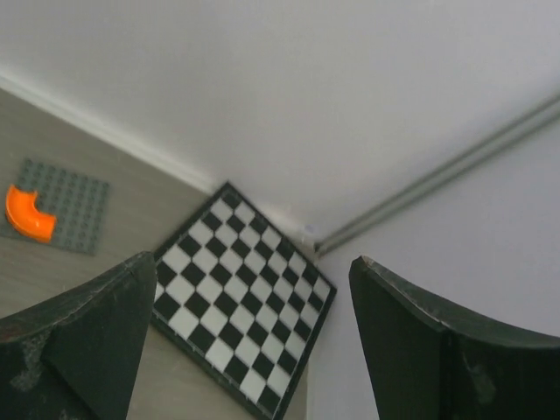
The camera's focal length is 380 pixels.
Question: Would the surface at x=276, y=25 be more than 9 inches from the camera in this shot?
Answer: Yes

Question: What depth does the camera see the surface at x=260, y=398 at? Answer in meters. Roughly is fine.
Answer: 0.57 meters

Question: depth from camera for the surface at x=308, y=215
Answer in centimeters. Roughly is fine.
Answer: 81 centimeters

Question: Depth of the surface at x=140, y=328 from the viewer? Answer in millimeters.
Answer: 126 millimeters

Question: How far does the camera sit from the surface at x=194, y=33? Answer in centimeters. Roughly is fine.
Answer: 53 centimeters

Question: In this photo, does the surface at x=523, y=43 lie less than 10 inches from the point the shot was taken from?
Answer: No

